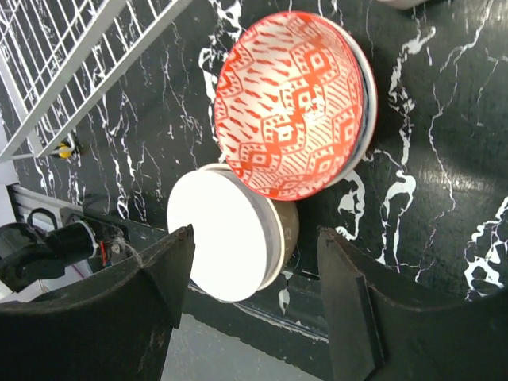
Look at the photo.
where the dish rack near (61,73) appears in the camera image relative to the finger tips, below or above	above
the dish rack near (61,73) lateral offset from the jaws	left 7 in
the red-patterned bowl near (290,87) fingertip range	6 in
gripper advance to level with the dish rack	7 in
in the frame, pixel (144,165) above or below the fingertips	above
